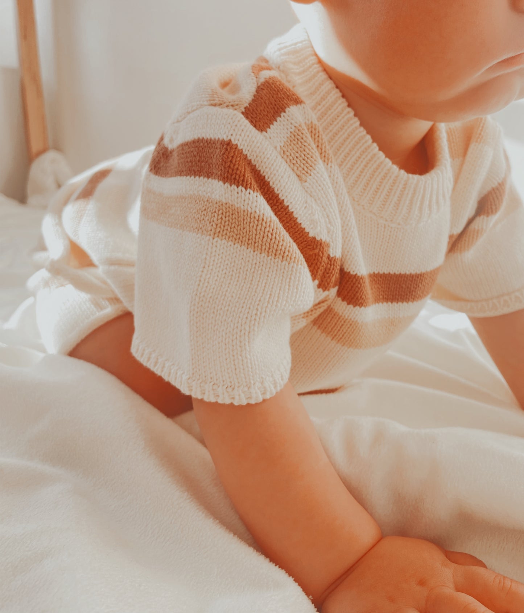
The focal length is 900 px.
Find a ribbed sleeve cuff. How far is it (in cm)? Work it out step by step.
Position in the image: (213, 387)
Endpoints: (133, 355), (275, 393)
Apparent size = √((275 − 133)² + (393 − 355)²) = 147 px
Actual size ≈ 6.7 cm
Depth = focal length × actual size / apparent size = 900 × 6.7 / 147 = 41.0 cm
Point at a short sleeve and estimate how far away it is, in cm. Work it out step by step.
Position in the image: (217, 261)
Endpoints: (210, 106), (225, 401)
Apparent size = √((225 − 210)² + (401 − 106)²) = 295 px
Actual size ≈ 13.5 cm
Depth = focal length × actual size / apparent size = 900 × 13.5 / 295 = 41.2 cm
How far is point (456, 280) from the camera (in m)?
0.567
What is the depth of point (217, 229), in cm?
40.9
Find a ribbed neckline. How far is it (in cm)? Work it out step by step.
Position in the image: (359, 144)
Endpoints: (271, 41), (432, 215)
Apparent size = √((432 − 271)² + (215 − 41)²) = 237 px
Actual size ≈ 12.4 cm
Depth = focal length × actual size / apparent size = 900 × 12.4 / 237 = 47.1 cm
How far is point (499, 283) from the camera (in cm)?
55.6
